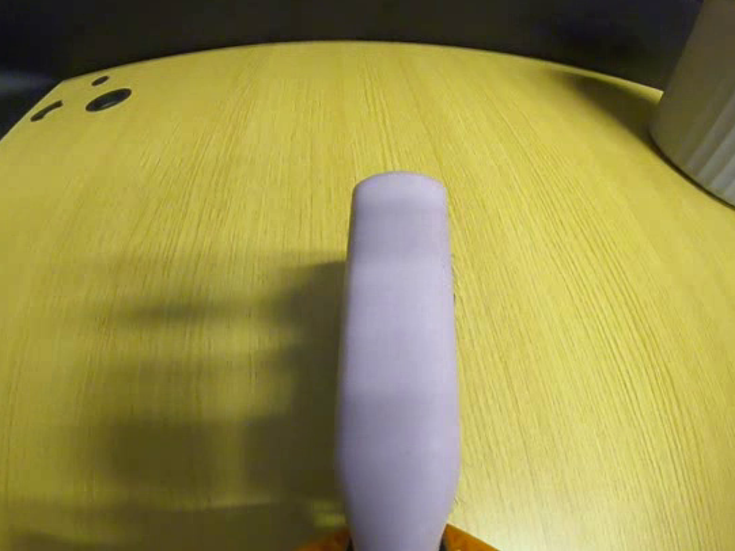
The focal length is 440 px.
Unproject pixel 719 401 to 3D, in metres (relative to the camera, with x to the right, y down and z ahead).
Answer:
(0.222, 0.081, 0.196)

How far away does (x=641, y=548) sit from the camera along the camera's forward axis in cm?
14.1

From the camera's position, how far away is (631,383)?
203 mm

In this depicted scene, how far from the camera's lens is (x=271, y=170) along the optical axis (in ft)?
0.959

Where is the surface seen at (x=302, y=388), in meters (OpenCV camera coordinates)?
(-0.031, 0.059, 0.192)

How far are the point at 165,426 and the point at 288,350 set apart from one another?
0.073 metres

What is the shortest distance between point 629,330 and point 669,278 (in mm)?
77

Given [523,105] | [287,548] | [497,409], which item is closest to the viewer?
[287,548]

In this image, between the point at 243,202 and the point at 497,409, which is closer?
the point at 497,409

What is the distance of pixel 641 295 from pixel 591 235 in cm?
6.0

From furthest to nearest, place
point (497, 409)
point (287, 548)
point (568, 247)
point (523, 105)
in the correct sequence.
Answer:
point (523, 105) > point (568, 247) > point (497, 409) > point (287, 548)

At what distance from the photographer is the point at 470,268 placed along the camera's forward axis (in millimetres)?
247

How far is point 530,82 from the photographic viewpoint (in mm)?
450

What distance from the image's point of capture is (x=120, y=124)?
0.338 metres

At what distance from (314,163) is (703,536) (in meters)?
0.367

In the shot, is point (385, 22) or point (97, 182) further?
point (385, 22)

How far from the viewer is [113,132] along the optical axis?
1.080ft

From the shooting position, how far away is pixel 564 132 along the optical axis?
37.6 cm

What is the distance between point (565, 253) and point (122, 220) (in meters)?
0.292

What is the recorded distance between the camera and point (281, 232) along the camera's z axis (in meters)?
0.254

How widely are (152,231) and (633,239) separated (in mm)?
334

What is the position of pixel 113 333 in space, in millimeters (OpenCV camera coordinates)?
(-136, 30, 202)

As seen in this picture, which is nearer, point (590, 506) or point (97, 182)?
point (590, 506)
